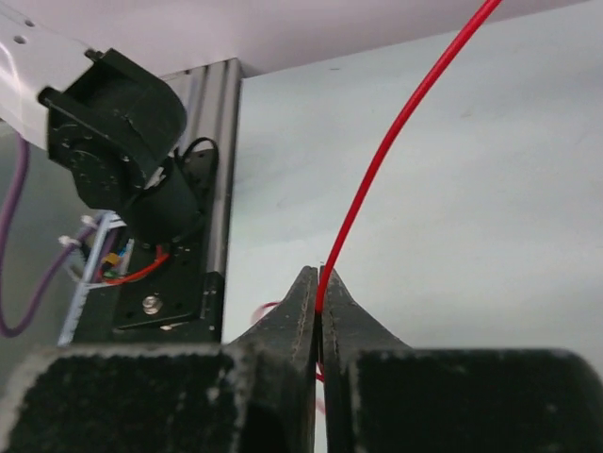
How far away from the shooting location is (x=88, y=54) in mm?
275

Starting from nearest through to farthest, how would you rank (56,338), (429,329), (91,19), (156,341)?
1. (429,329)
2. (156,341)
3. (56,338)
4. (91,19)

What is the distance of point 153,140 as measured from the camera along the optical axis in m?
0.277

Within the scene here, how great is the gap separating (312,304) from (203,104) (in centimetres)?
46.6

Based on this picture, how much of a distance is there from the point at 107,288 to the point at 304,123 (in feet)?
0.830

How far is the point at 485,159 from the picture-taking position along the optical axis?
1.141 ft

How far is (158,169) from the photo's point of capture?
316 millimetres

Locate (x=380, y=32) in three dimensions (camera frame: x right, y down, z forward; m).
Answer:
(0.110, -0.269, 0.558)

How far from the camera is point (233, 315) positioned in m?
0.308

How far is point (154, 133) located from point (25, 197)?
0.294m

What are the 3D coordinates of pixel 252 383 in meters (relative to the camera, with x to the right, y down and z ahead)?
(-0.004, 0.013, 0.033)

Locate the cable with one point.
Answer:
(395, 130)

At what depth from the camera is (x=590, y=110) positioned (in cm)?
35.6

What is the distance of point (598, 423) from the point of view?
3.0 cm

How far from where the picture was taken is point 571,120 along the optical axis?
0.355 meters

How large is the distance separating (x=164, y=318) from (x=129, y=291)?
48mm

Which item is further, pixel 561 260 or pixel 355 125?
pixel 355 125

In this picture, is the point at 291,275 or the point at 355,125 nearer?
the point at 291,275
